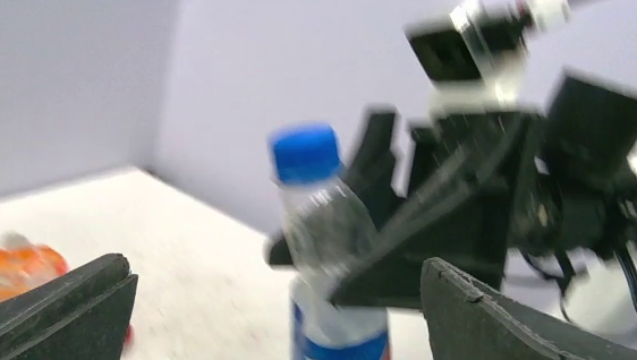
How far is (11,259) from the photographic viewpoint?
1.837 feet

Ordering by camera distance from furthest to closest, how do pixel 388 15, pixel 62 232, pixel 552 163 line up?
1. pixel 388 15
2. pixel 62 232
3. pixel 552 163

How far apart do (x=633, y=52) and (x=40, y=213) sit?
918mm

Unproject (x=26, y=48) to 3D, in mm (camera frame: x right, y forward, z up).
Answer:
(-434, 712, 196)

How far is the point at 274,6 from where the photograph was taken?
0.883 m

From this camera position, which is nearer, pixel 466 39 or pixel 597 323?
pixel 466 39

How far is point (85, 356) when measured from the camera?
0.109 meters

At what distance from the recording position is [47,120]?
2.587 feet

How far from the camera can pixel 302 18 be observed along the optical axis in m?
0.866

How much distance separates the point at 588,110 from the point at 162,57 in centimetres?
84.9

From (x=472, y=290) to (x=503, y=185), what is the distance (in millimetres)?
131

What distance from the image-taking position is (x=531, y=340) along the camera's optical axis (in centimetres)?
8.4

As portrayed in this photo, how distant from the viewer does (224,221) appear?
3.006ft

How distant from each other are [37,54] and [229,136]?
0.366m

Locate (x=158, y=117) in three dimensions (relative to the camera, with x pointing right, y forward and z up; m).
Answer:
(-0.338, 1.022, 0.131)

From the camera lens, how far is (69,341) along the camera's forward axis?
102mm

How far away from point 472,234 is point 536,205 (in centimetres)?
7.0

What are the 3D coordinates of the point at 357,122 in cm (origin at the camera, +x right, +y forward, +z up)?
(6.6, 85.9, 9.7)

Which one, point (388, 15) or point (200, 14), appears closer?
point (388, 15)

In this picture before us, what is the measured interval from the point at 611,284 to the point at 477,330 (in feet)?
1.585

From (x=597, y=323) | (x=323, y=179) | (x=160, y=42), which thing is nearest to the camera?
(x=323, y=179)

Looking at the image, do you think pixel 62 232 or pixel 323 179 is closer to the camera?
pixel 323 179

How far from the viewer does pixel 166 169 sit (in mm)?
1069
